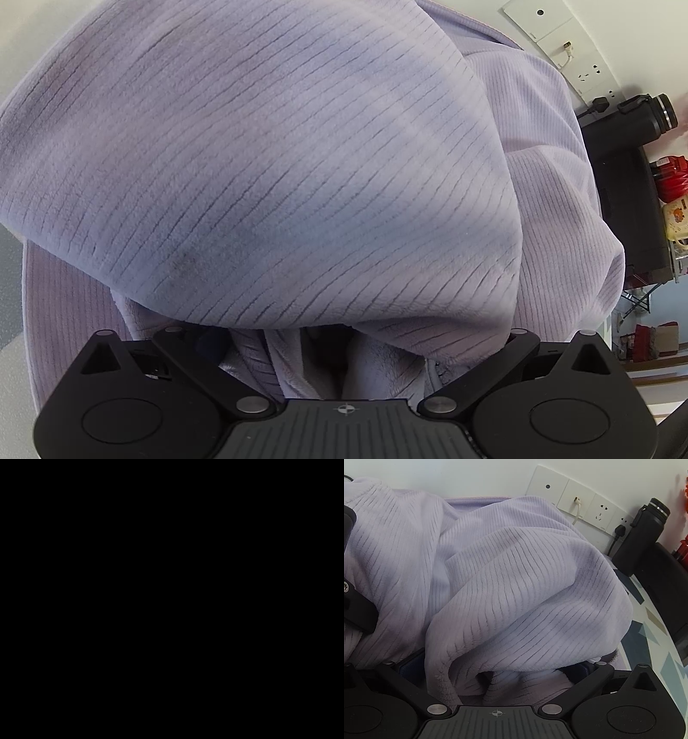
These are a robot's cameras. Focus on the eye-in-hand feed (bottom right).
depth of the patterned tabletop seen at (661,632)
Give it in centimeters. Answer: 39.9 cm
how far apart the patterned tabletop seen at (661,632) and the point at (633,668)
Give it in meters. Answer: 0.233 m
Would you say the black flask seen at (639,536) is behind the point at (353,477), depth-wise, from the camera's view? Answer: yes
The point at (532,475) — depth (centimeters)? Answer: 42.5 cm
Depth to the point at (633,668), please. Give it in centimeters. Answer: 26.2 cm
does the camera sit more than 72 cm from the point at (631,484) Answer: no
